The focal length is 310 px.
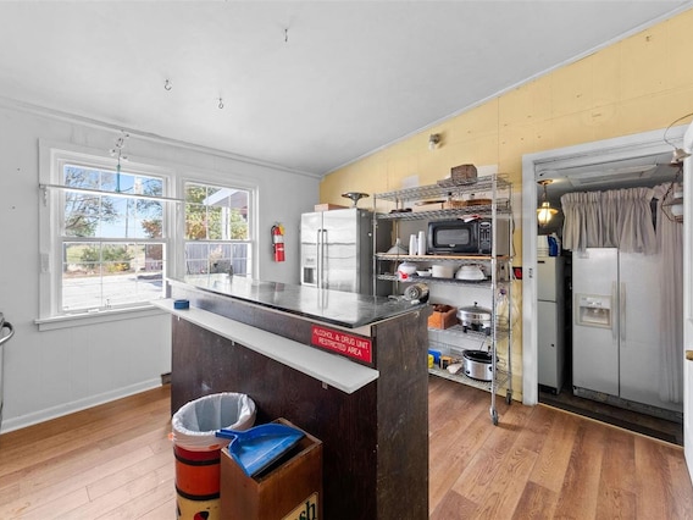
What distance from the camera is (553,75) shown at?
2.66 metres

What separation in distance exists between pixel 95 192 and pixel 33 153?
18.3 inches

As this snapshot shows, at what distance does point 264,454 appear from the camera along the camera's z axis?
3.83ft

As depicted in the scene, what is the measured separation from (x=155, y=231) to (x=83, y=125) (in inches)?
41.0

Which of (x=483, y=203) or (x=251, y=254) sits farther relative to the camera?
(x=251, y=254)

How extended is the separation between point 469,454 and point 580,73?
2.94m

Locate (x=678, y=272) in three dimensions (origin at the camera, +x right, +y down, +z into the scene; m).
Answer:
(2.76, 0.11, 2.78)

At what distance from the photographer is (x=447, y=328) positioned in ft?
9.91

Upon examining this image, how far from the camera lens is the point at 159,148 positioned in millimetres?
2984

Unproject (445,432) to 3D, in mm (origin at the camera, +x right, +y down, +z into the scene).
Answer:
(729, 1284, 2380)

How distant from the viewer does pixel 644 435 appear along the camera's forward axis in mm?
2410

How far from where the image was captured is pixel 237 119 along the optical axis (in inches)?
109

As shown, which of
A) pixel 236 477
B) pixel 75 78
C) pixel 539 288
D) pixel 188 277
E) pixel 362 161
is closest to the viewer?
pixel 236 477

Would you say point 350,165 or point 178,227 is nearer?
point 178,227

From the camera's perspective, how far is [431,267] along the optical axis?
3.33m

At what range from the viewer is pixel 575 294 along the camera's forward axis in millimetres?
3217

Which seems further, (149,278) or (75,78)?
(149,278)

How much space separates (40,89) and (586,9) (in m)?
3.64

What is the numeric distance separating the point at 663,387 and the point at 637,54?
2627 millimetres

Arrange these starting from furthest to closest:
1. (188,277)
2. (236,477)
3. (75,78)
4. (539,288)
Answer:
(539,288), (188,277), (75,78), (236,477)

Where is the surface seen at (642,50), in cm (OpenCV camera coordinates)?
(206, -146, 232)

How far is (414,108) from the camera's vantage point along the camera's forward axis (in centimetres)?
299

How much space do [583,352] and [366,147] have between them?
3.10m
